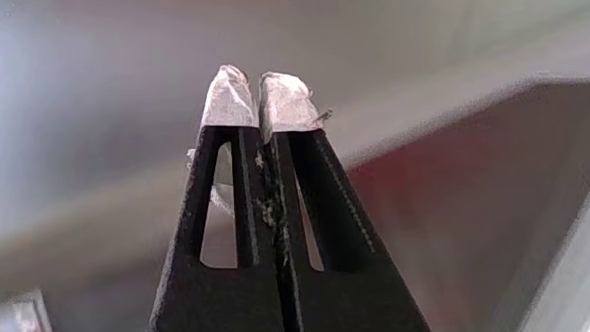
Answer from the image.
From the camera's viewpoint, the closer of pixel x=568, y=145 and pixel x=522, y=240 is pixel x=568, y=145.
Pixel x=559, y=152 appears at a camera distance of 54.9 centimeters.
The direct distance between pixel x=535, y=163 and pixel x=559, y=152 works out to 2.2 centimeters.
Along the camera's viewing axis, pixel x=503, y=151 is 53.7 centimeters out.
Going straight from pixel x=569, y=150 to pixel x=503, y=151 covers 6.1 centimeters.
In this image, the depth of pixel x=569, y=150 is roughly 54.8 centimeters.
